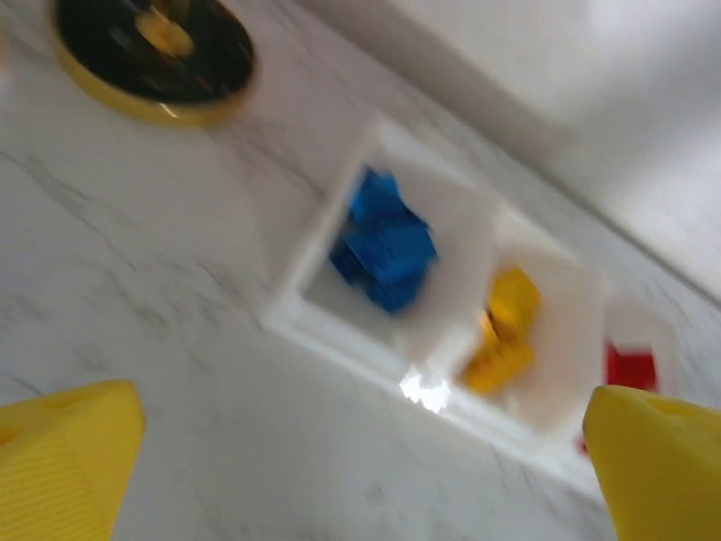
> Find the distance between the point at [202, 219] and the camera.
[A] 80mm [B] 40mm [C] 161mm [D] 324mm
D
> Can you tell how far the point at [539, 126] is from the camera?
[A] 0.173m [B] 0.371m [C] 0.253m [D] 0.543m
D
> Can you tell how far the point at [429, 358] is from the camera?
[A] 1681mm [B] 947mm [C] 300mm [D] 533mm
C
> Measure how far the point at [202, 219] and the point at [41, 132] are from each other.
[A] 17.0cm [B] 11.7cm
B
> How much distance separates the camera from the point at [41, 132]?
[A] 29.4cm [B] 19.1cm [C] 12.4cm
A
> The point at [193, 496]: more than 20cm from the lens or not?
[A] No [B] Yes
B
